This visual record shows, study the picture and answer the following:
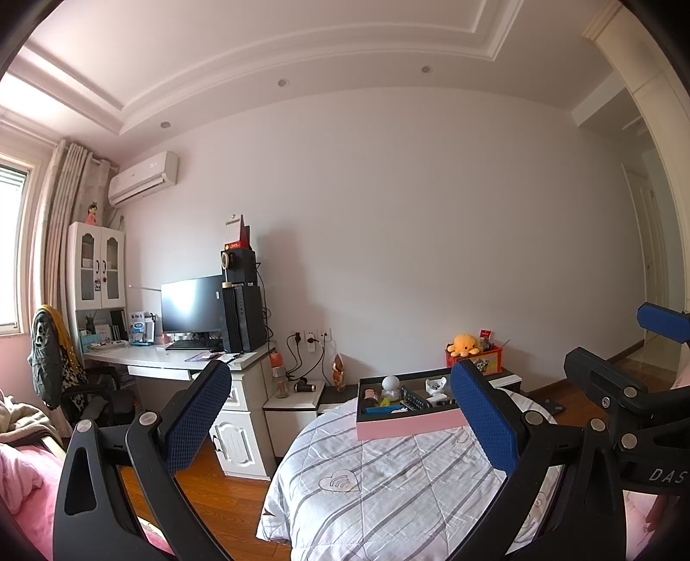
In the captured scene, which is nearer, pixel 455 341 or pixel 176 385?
pixel 455 341

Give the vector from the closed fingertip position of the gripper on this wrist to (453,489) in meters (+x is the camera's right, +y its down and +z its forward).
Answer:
(0.172, 0.272, 0.150)

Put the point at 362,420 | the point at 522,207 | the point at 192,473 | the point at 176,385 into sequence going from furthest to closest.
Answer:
the point at 176,385
the point at 522,207
the point at 192,473
the point at 362,420

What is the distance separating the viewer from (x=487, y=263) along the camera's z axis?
1598mm

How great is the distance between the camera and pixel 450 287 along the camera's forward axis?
161.2cm

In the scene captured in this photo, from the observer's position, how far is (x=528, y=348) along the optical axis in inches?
60.67

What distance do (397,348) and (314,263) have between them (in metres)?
0.760

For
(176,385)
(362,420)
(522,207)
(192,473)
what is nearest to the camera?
(362,420)

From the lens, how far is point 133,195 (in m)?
1.765

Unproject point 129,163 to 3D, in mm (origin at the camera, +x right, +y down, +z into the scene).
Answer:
(-2181, -1255, 1908)

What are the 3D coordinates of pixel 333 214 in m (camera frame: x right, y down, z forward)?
(-0.032, -0.453, 1.692)

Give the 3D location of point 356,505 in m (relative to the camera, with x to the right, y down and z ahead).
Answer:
(0.027, 0.322, 0.286)

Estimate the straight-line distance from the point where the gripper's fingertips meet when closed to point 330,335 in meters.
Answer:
1.557

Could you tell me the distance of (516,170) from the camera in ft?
5.254

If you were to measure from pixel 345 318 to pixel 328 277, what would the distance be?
0.278 meters

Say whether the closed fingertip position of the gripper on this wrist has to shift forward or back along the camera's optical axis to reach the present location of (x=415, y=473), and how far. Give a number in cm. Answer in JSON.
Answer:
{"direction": "forward", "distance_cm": 21.5}

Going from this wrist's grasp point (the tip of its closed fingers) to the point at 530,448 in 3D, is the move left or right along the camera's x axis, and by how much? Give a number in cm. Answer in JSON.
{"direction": "right", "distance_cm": 5.6}

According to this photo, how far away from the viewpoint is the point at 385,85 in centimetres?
167.4

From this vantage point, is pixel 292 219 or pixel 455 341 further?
pixel 292 219

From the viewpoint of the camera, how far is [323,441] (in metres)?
0.490

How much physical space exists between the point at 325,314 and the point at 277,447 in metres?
0.879

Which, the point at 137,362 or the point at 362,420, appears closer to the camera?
the point at 362,420

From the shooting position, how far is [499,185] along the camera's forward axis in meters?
1.612

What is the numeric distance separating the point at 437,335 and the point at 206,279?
1.544 m

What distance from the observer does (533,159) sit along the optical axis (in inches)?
62.53

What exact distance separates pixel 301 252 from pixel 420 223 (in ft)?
2.617

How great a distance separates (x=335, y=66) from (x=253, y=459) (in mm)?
2538
